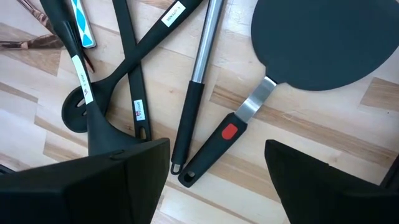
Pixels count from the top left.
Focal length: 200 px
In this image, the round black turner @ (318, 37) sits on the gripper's right.
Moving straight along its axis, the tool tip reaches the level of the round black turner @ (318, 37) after 129 millimeters.
